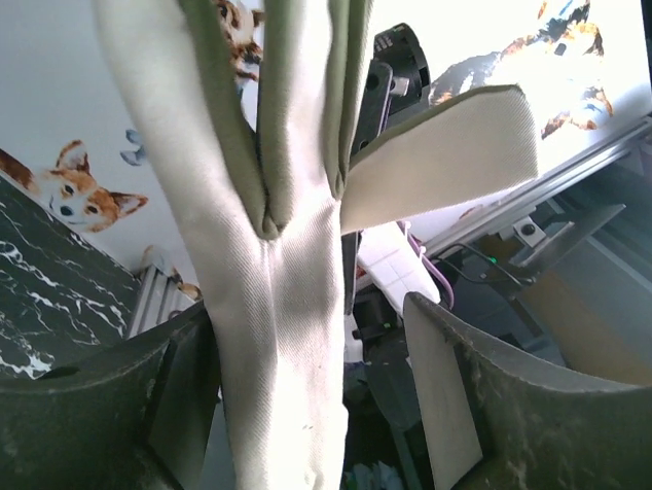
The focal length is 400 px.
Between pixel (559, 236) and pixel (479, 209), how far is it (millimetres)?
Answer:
Around 148 millimetres
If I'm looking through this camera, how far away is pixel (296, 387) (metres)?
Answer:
Around 0.136 metres
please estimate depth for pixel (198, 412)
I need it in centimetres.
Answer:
Around 10.9 centimetres
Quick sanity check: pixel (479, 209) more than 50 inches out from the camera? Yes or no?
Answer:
No
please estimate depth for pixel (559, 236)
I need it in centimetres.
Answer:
Around 72.7 centimetres
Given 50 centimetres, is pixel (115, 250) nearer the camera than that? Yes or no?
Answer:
No
